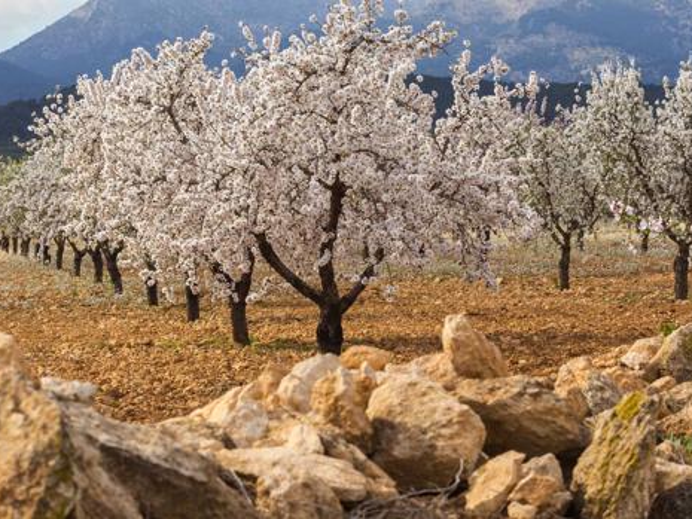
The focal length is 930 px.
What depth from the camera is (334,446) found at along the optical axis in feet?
23.3

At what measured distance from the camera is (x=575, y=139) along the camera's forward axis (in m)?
41.8

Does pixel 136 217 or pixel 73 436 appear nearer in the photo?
pixel 73 436

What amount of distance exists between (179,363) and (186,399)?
409cm

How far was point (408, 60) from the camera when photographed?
1845 cm

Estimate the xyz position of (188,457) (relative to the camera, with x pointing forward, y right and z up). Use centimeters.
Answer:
(589, -100, -125)

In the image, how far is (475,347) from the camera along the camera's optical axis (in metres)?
9.22

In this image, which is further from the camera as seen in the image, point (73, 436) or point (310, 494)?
point (310, 494)

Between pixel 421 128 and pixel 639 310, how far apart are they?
11064mm

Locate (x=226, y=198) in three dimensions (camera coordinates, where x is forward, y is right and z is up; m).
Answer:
(19.20, -2.45, 1.26)

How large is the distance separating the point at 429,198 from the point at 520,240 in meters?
3.37

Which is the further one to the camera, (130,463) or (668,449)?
(668,449)

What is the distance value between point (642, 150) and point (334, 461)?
28.3 metres

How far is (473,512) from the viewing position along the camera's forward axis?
23.0 ft

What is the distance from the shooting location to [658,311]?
27.1 metres

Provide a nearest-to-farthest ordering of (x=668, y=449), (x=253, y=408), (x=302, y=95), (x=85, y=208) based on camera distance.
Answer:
(x=253, y=408) → (x=668, y=449) → (x=302, y=95) → (x=85, y=208)

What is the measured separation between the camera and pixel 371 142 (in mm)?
18046

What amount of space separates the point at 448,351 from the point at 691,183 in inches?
949

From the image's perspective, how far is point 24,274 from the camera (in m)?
59.2

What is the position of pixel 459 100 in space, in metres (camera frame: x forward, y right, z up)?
(22.91, 2.76, 3.89)

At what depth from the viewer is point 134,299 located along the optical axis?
3820 centimetres

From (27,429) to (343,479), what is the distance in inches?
91.3

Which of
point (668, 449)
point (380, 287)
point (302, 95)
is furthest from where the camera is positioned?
point (380, 287)
